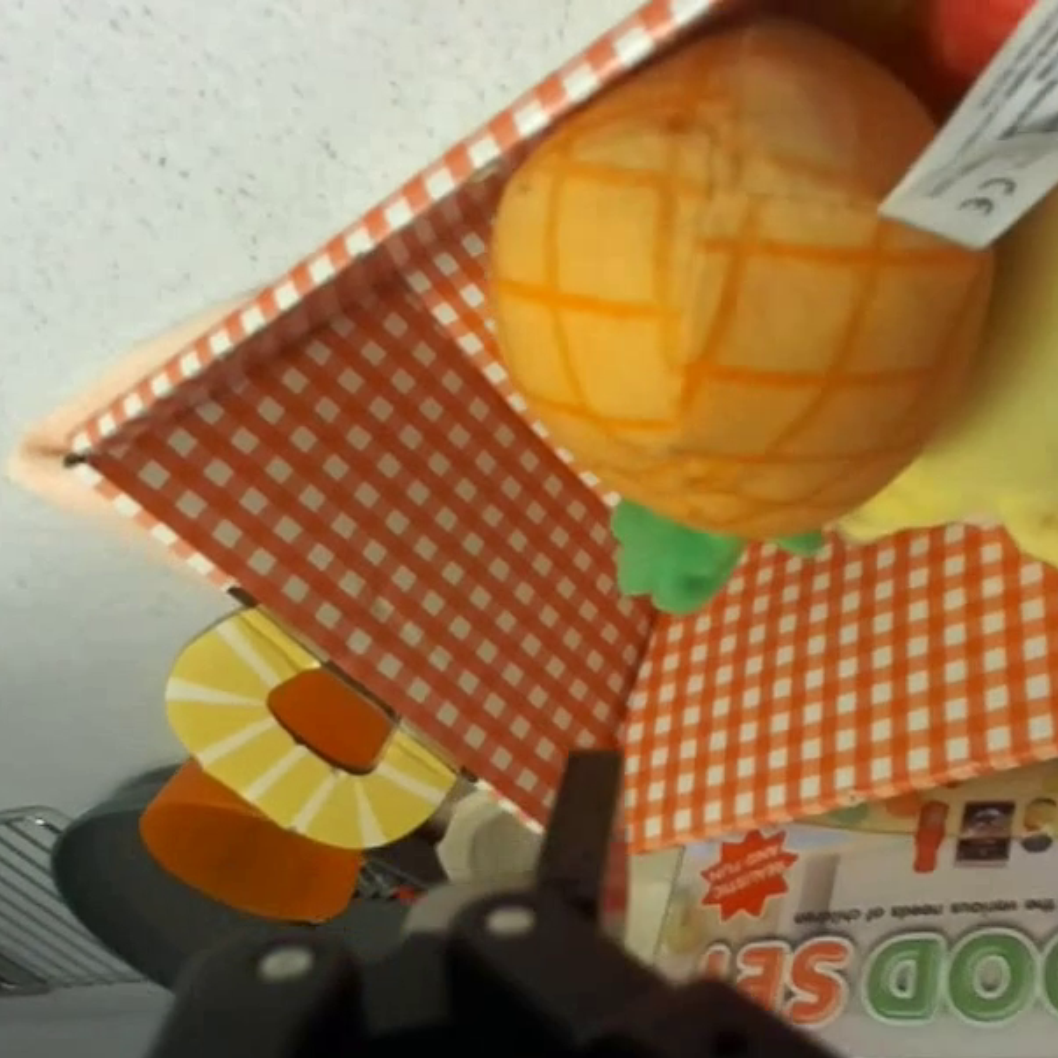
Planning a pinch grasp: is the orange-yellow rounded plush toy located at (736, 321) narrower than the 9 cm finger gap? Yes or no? Yes
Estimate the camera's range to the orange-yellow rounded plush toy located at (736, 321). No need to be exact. 8 in, roughly.
